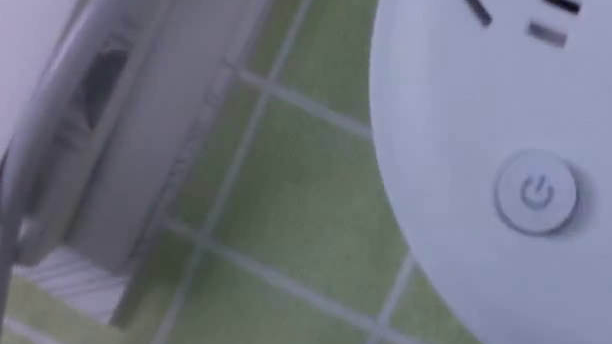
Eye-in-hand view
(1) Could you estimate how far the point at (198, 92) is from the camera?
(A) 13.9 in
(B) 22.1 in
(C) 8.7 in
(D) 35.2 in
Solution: C
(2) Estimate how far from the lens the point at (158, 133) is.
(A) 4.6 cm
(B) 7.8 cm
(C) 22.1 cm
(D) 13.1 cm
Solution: C
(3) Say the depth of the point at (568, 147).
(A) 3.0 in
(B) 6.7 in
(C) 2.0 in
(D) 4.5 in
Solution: B
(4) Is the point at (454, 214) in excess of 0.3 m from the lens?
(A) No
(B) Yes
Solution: A
